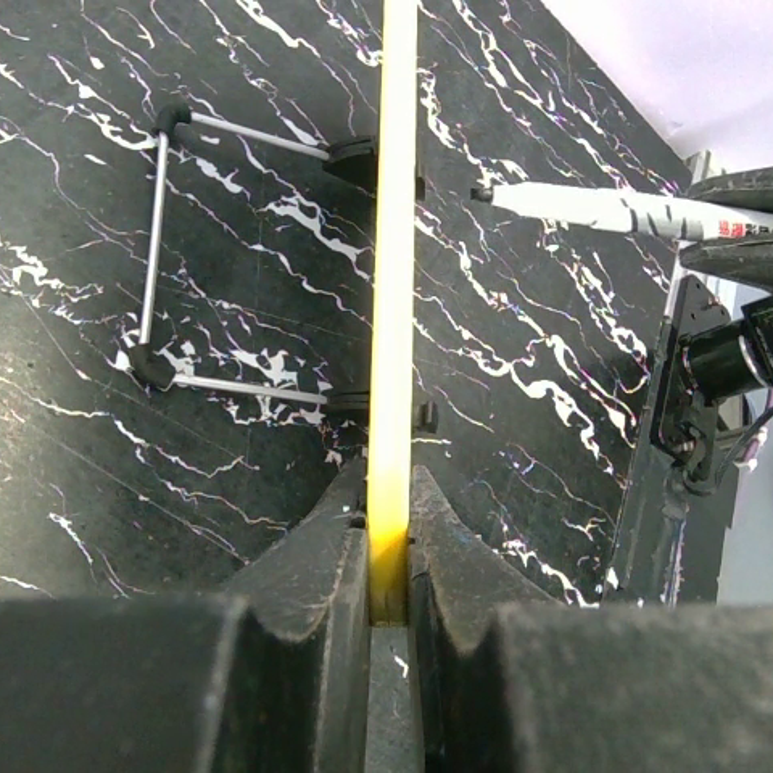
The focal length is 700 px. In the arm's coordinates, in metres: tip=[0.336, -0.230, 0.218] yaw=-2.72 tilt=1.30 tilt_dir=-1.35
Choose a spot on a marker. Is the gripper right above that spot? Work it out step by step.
Marker: pixel (612, 210)
Where the gripper would land: (121, 564)
Gap right in the picture ≈ 0.044 m
Gap up in the picture ≈ 0.067 m
Picture right, in the arm's axes = (cos(yaw), sin(yaw)) = (cos(-2.72), sin(-2.72)) = (-0.912, -0.409)
Picture up, in the arm's axes = (-sin(yaw), cos(yaw)) = (0.409, -0.912)
Move = gap right × picture right + gap up × picture up = 0.044 × (-0.912, -0.409) + 0.067 × (0.409, -0.912) = (-0.013, -0.079) m
Goal = tip + move = (0.336, -0.230) + (-0.013, -0.079) = (0.323, -0.309) m
Length of the move = √((-0.013)² + (-0.079)²) = 0.080 m
Lined up (within 0.02 m)? 0.080 ≥ 0.02, so no
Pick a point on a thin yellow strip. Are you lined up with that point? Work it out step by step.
Thin yellow strip: pixel (393, 261)
Where the gripper would land: (121, 564)
Gap right in the picture ≈ -0.025 m (measured parallel to the ground, though from here the point appears right of the landing spot)
Gap up in the picture ≈ 0.025 m
Picture right, in the arm's axes = (cos(yaw), sin(yaw)) = (cos(-2.72), sin(-2.72)) = (-0.912, -0.409)
Picture up, in the arm's axes = (-sin(yaw), cos(yaw)) = (0.409, -0.912)
Move = gap right × picture right + gap up × picture up = -0.025 × (-0.912, -0.409) + 0.025 × (0.409, -0.912) = (0.033, -0.013) m
Goal = tip + move = (0.336, -0.230) + (0.033, -0.013) = (0.369, -0.243) m
Length of the move = √(0.033² + (-0.013)²) = 0.035 m
Lined up (within 0.02 m)? 0.035 ≥ 0.02, so no
